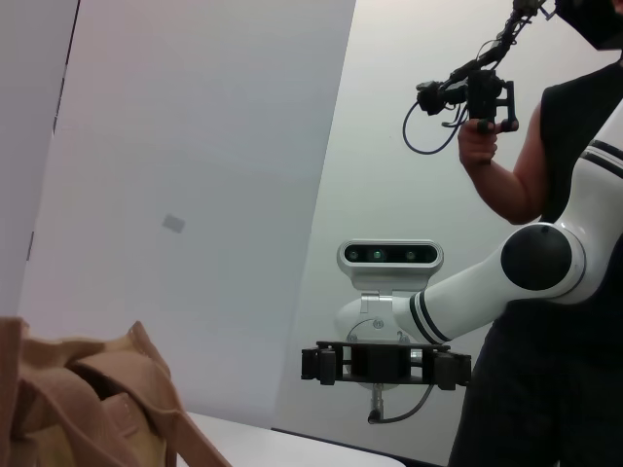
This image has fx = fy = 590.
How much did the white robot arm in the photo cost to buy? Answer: Can't tell from the photo
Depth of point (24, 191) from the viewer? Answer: roughly 842 millimeters
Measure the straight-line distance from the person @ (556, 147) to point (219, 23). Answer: roughly 565 millimeters
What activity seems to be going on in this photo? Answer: Operating or testing a robot arm
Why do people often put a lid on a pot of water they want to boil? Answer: A lid keeps heat in, so the water boils sooner.
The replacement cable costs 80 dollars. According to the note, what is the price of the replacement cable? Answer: 80 dollars
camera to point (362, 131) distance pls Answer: roughly 2172 millimeters
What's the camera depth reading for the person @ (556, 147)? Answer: roughly 968 millimeters
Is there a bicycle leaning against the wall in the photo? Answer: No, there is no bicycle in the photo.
